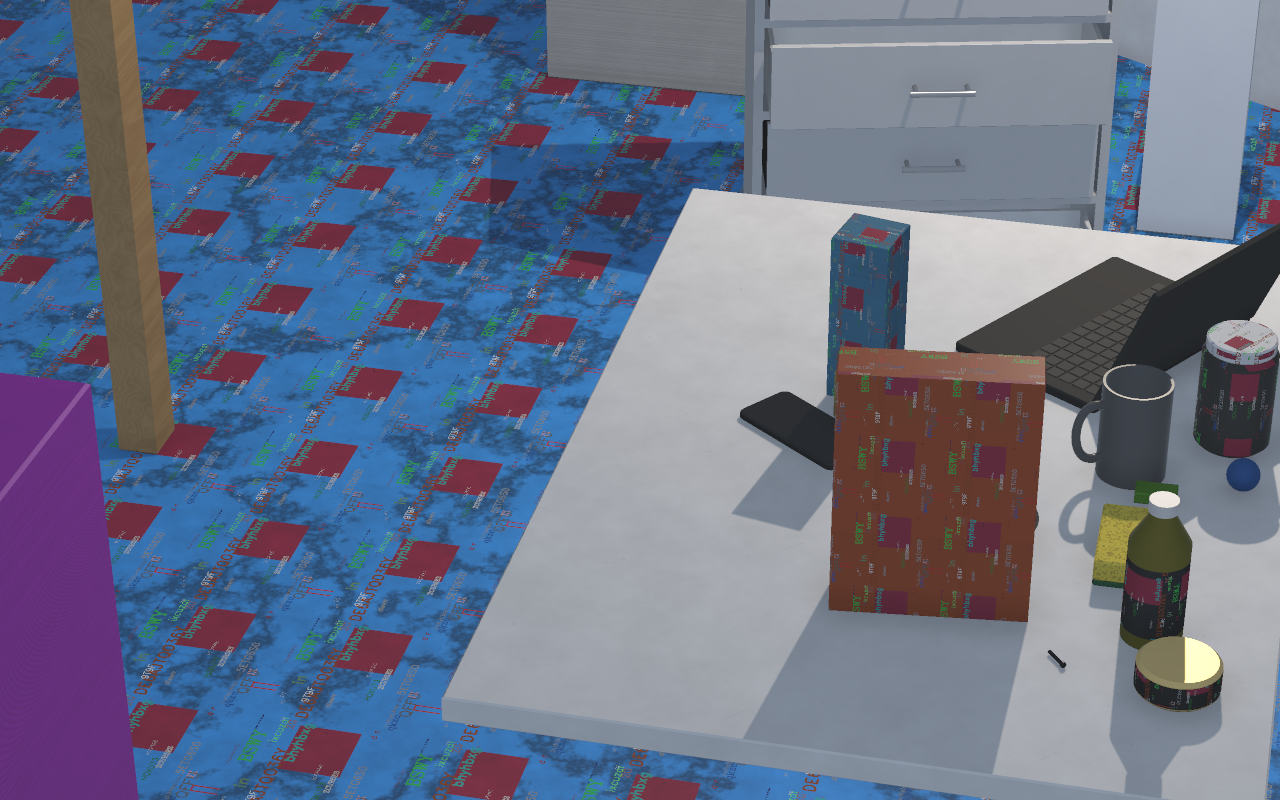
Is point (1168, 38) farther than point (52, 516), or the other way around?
point (1168, 38)

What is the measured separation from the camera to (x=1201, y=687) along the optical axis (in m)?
2.872

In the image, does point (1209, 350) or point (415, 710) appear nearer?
point (1209, 350)

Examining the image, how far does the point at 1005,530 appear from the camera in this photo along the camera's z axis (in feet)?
9.724

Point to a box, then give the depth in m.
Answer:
(867,287), 3.310 m

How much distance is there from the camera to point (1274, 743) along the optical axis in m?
4.070

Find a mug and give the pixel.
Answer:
(1130, 426)

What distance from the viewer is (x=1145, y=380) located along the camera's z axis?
10.631 ft

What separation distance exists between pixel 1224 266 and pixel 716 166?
2.347 m

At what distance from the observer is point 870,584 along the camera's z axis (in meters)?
3.015

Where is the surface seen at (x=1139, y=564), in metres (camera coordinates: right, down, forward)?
(0.491, 0.162, 2.930)

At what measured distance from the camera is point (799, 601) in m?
3.052

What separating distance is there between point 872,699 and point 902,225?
2.111 ft

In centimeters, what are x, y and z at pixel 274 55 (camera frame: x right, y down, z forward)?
(-73.9, -69.6, 602.3)

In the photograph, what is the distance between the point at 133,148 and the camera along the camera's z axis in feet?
14.663

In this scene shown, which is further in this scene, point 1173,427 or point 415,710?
point 415,710

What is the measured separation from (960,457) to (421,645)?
1517mm

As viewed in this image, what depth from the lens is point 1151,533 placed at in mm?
2919

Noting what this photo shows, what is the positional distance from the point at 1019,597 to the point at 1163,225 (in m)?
2.451
